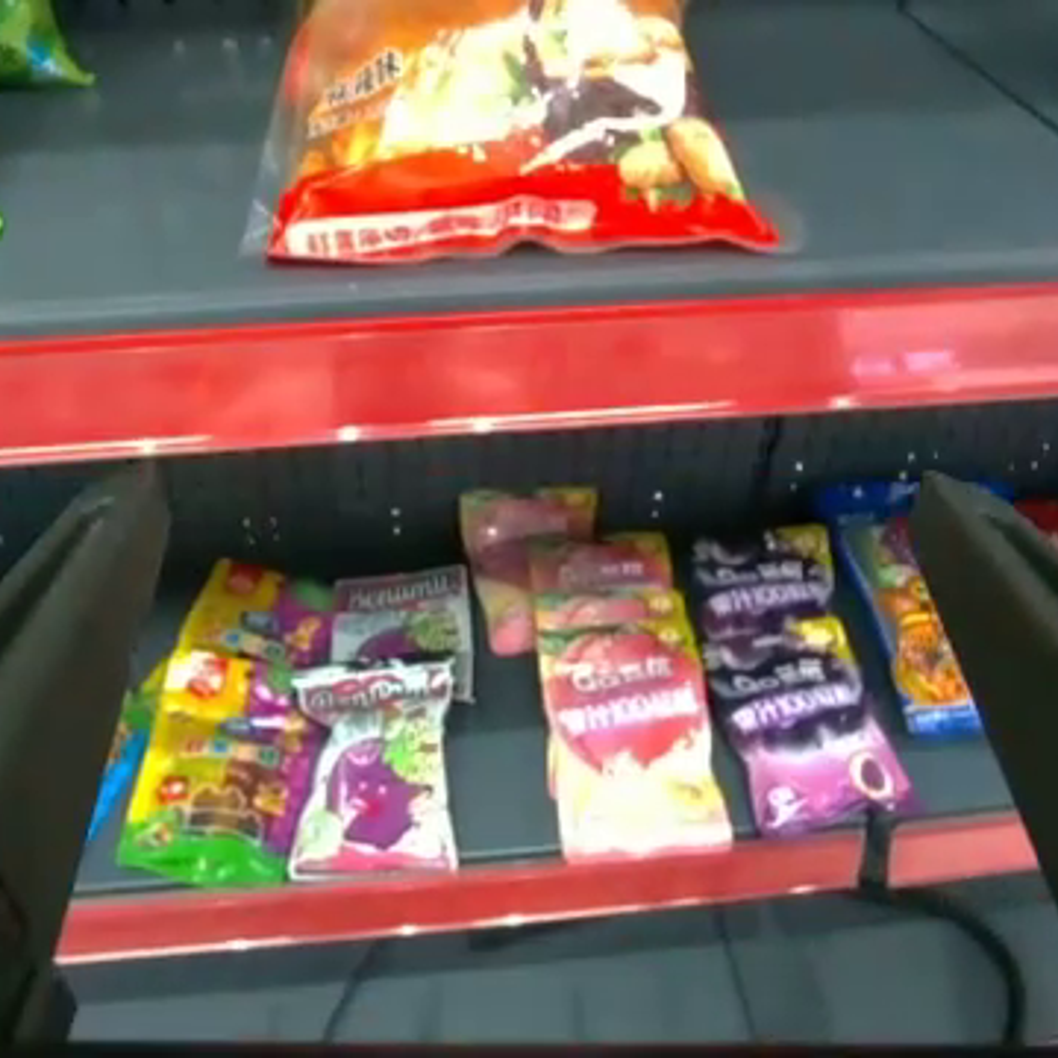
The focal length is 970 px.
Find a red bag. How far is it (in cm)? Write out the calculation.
Pixel: (518, 119)
Endpoints: (283, 132), (718, 132)
Size in the image = 718 - 283 = 435 px
Physical size: about 15.2 cm
Distance = focal length * physical size / size in the image = 970 * 15.2 / 435 = 33.9 cm
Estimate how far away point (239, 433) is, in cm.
31.8
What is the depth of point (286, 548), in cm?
78.8
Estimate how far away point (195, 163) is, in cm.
39.5
